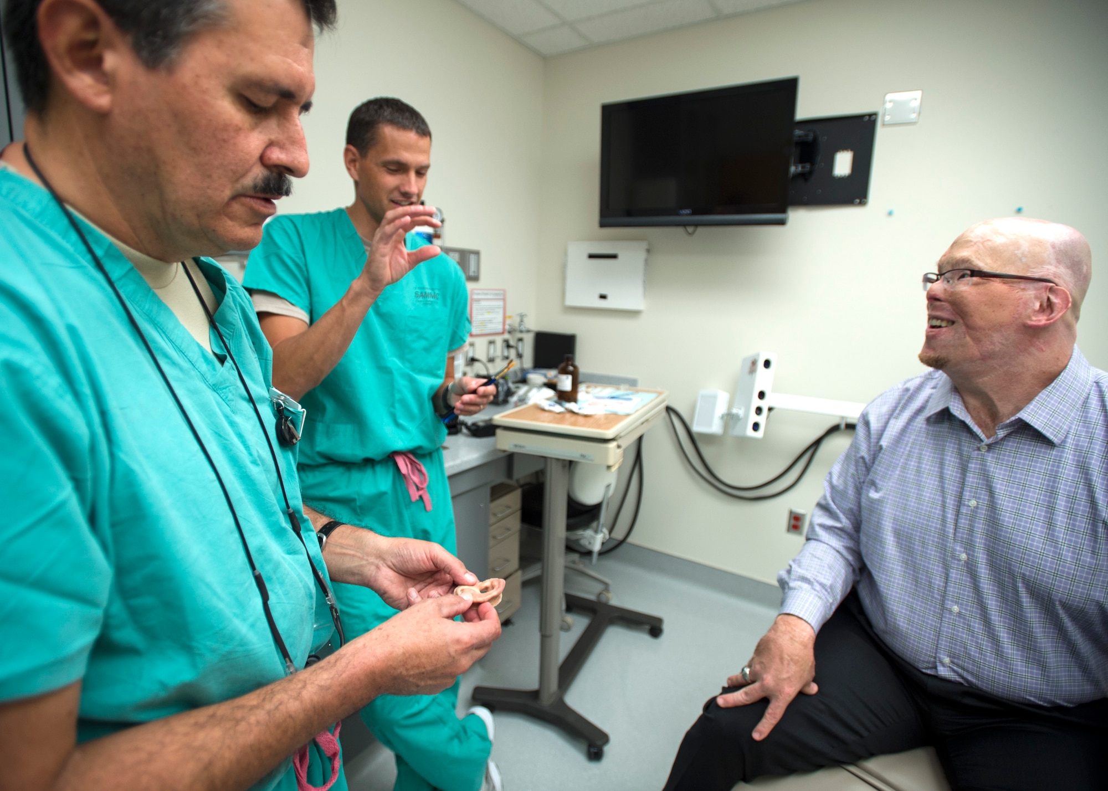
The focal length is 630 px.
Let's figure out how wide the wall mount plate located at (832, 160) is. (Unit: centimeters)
Close to 24.4 centimeters.

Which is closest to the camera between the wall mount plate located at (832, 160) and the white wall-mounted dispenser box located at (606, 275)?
the wall mount plate

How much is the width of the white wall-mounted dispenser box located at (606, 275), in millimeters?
The white wall-mounted dispenser box located at (606, 275): about 289 millimeters.

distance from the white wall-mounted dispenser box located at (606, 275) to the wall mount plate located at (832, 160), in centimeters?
Close to 80.0 centimeters.

